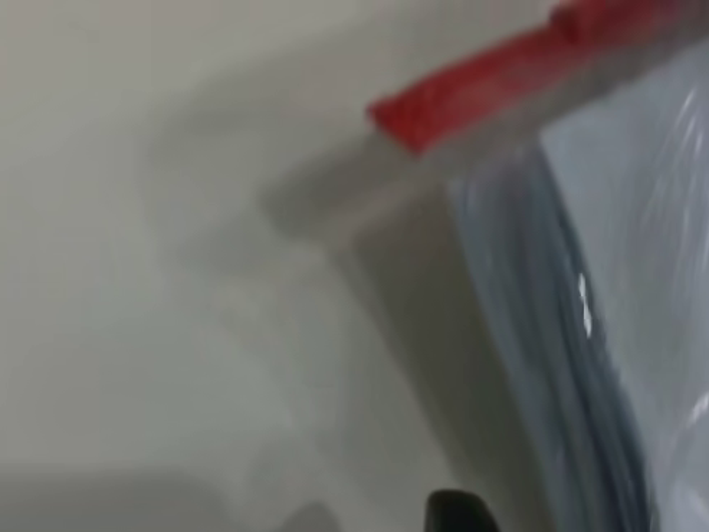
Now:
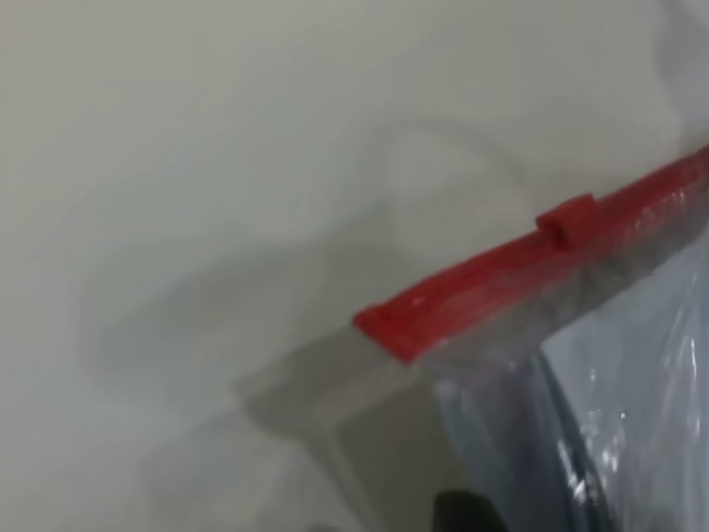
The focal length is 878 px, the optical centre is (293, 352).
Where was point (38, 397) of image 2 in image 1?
[108, 171]
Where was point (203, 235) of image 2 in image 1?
[260, 35]
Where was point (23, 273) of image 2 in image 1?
[95, 59]
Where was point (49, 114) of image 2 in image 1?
out of view
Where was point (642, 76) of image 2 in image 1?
out of view
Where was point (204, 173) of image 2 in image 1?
out of view
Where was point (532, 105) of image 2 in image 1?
out of view
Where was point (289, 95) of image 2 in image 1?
out of view
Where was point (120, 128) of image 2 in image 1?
out of view
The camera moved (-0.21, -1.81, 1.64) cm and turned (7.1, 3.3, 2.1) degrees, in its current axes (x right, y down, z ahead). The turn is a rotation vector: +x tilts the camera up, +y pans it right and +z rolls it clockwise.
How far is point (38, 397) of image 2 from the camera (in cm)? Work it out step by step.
Same point in image 1: (108, 171)
Lens distortion: small
Corrected for the turn = (108, 171) rotated by (-7.1, -3.3, -2.1) degrees = (54, 288)
Parallax in y = 288 - 397 = -109 px
Pixels from centre = 288 - 352 = -64 px
Depth = (focal length * move down - pixels from centre * move ahead) / parallax = (878 * (-1.81) - (-64) * 1.64) / (-109) = (-1589.18 - (-104.96)) / (-109) = -1484.22 / (-109) = 13.6 cm
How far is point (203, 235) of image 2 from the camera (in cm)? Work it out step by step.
Same point in image 1: (260, 35)
Lens distortion: small
Corrected for the turn = (260, 35) rotated by (-7.1, -3.3, -2.1) degrees = (202, 155)
Parallax in y = 155 - 235 = -80 px
Pixels from centre = 155 - 352 = -197 px
Depth = (focal length * move down - pixels from centre * move ahead) / parallax = (878 * (-1.81) - (-197) * 1.64) / (-80) = (-1589.18 - (-323.08)) / (-80) = -1266.1 / (-80) = 15.8 cm
